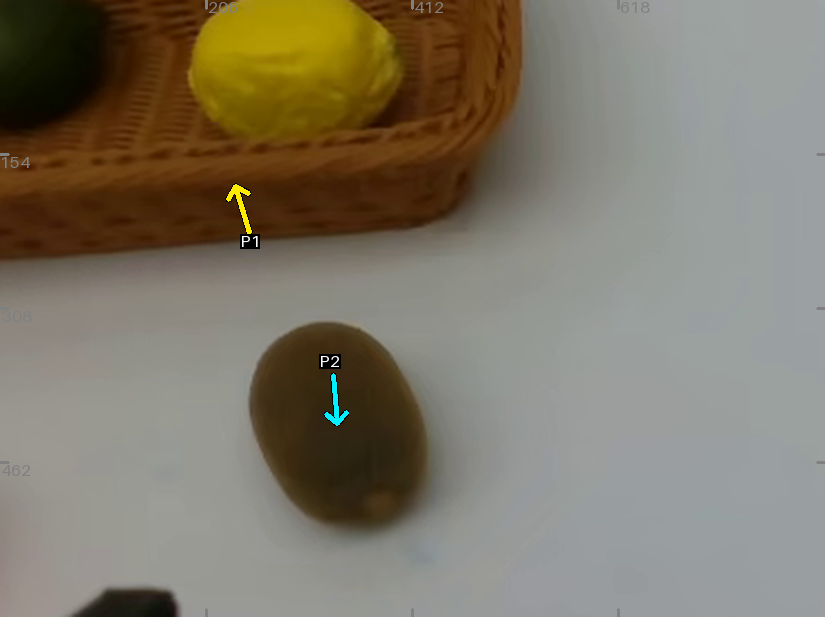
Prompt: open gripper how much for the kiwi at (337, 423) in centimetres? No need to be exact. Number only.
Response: 5

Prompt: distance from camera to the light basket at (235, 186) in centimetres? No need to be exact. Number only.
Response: 50

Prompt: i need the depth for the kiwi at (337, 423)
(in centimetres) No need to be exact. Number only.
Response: 43

